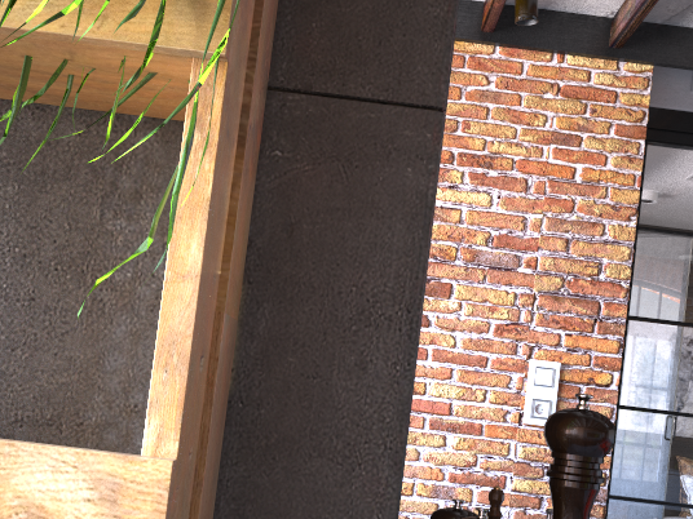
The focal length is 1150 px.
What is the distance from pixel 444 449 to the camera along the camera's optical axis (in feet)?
14.7

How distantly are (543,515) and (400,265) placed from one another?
3.73m

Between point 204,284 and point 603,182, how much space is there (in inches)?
158

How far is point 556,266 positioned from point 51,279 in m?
3.78

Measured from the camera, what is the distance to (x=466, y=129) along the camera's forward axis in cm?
463

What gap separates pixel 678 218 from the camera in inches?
189

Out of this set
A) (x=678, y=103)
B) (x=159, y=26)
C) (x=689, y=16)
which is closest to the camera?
(x=159, y=26)

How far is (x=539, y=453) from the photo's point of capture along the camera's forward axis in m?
4.48

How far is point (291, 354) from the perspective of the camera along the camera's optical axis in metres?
0.93

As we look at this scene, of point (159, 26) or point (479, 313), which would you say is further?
point (479, 313)

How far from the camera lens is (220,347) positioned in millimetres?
829

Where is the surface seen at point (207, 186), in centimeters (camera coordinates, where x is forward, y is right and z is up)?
(75, -9, 5)

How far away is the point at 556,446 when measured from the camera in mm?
917

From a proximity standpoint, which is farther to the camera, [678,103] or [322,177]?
[678,103]

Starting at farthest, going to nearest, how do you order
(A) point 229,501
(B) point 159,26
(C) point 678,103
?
(C) point 678,103, (A) point 229,501, (B) point 159,26

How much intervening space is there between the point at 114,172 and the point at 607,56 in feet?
12.9

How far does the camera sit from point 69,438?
3.02 feet

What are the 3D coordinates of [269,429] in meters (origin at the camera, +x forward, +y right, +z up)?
(0.92, -0.06, -0.14)

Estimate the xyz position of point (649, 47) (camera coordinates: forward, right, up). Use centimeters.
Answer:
(462, 121, 85)

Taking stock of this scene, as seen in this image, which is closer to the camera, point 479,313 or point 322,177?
point 322,177

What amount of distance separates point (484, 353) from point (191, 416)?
382 cm

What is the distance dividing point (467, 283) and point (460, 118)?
667 millimetres

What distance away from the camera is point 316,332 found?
3.05ft
